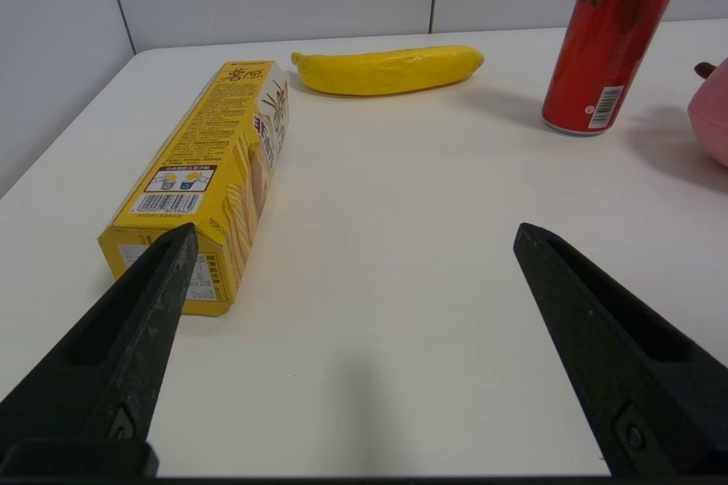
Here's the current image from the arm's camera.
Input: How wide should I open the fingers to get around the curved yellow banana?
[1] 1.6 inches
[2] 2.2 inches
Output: [1] 1.6 inches
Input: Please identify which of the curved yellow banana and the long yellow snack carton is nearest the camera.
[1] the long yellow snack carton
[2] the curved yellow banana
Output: [1] the long yellow snack carton
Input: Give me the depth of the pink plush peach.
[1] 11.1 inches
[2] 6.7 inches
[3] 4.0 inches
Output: [1] 11.1 inches
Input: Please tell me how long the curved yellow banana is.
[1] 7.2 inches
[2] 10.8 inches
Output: [1] 7.2 inches
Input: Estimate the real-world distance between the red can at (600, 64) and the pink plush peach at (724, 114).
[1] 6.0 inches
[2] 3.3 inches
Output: [2] 3.3 inches
